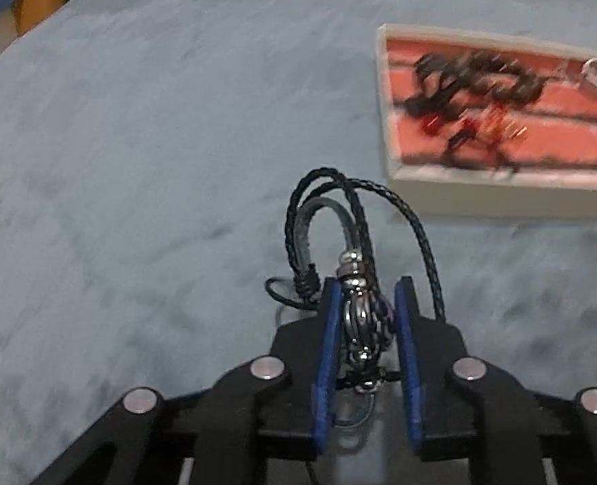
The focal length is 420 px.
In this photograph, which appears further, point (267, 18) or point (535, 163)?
point (267, 18)

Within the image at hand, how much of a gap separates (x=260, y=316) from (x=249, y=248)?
4.4 centimetres

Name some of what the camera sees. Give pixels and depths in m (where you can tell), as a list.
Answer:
- black braided bracelet (326,201)
- grey blanket (126,140): 0.308 m

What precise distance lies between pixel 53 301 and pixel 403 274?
19.7cm

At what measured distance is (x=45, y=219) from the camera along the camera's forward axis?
0.252m

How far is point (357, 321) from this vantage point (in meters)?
0.124

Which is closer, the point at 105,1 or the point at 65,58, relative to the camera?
the point at 65,58

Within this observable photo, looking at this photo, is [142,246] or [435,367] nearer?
[435,367]

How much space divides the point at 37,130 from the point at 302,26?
0.319 meters

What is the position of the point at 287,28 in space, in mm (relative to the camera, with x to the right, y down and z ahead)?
(-19, -247, 446)

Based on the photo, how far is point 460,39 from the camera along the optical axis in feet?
1.196

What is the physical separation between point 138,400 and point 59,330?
162 millimetres

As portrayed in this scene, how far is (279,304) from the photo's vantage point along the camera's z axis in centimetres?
20.8

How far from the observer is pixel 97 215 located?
254 mm

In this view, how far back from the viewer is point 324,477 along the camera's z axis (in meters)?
0.151

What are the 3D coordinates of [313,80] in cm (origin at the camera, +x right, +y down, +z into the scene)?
(1.1, -14.5, 35.8)

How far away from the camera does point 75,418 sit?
0.548 ft

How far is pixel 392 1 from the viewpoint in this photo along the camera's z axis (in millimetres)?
519
